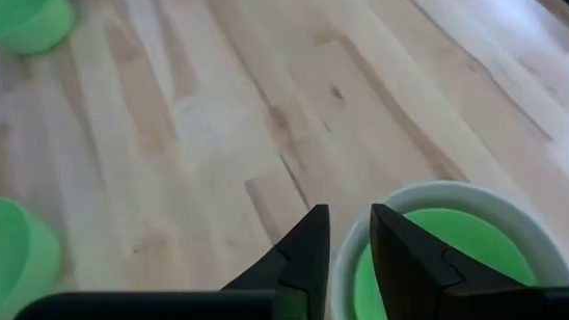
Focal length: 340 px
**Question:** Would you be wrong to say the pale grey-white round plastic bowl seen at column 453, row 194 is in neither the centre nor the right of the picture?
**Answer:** yes

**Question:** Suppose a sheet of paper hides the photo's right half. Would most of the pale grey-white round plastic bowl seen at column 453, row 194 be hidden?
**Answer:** yes

